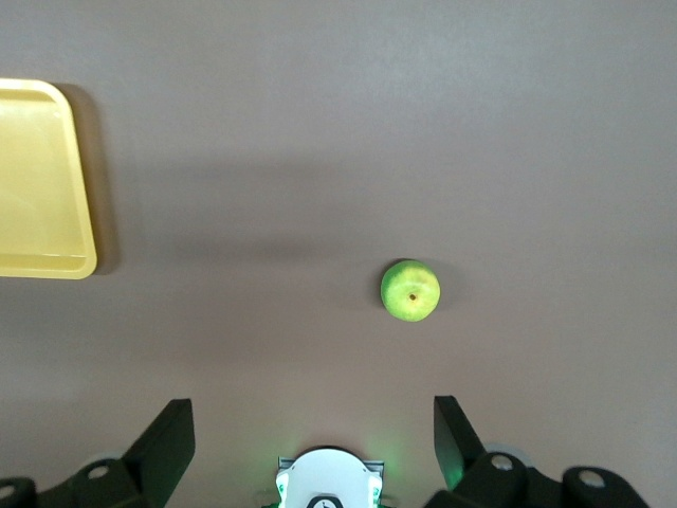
[request] The tray located at (46, 224) is the target. Which way does the green apple located at (409, 286) have to move in the image to reach it, right or left?
[reply] left
[request] Is the green apple located at (409, 286) too wide to go between the gripper's fingers at their full opening of 0.04 m? Yes or no?
[reply] yes
